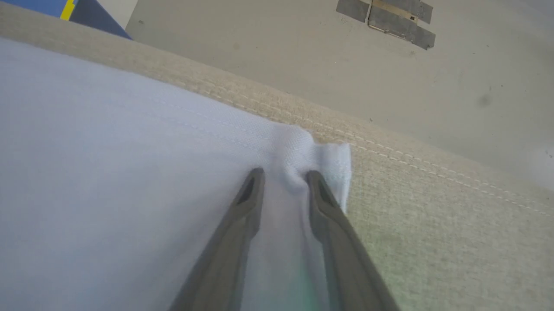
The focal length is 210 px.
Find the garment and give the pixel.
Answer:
(108,151)

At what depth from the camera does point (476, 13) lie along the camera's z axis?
512 millimetres
